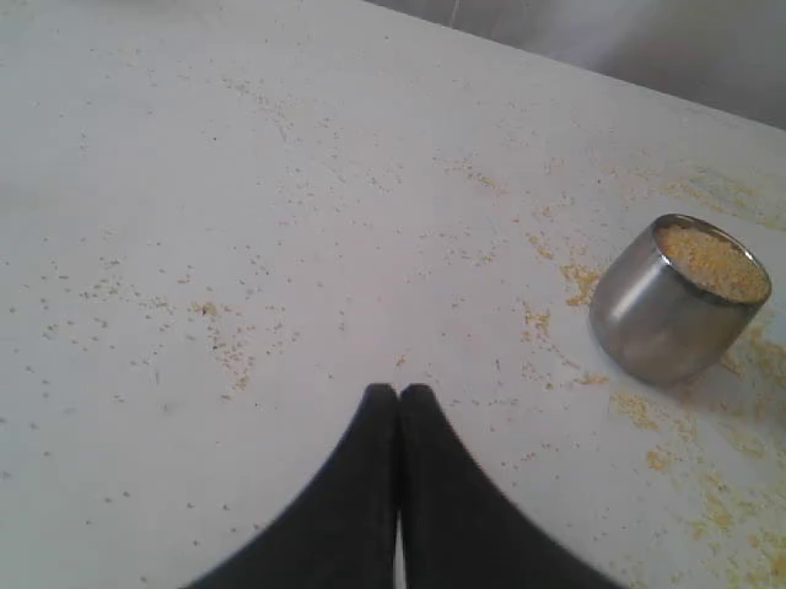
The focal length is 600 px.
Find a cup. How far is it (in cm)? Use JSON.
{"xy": [678, 313], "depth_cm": 30.5}
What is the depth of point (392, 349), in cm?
31.3
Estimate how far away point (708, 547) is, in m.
0.274
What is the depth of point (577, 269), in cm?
41.5
